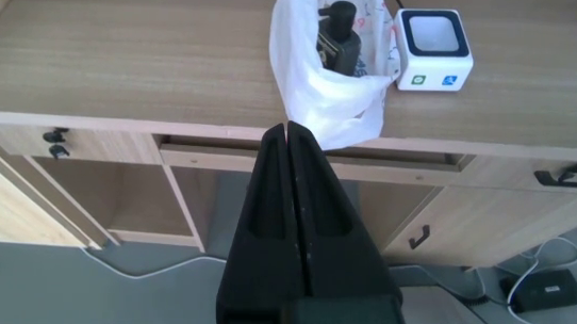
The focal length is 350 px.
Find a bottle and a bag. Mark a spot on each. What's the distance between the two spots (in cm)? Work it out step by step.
Bottle: pixel (338, 37), depth ≈ 43.9 cm
Bag: pixel (332, 100), depth ≈ 39.0 cm
Gap across the image ≈ 8.8 cm
Depth gap = 43.9 - 39.0 = 4.9 cm
Distance = √(gap across the image² + depth gap²) = √(8.8² + 4.9²) = 10.1 cm
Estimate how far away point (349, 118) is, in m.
0.434
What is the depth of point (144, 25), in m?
0.613
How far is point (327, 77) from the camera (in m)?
0.374
